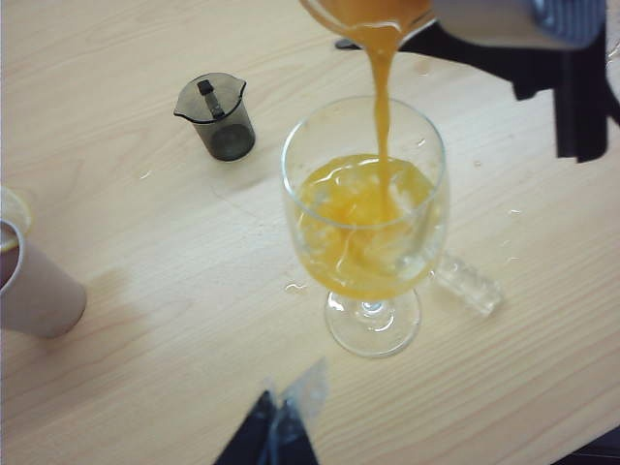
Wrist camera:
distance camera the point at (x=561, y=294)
approximately 33.9 cm

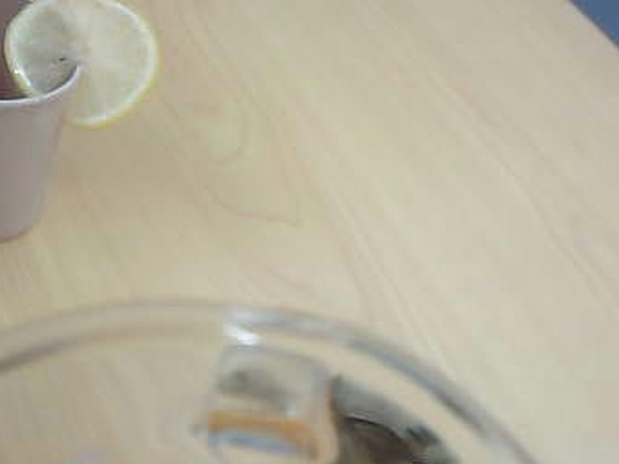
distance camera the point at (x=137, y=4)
approximately 54.8 cm

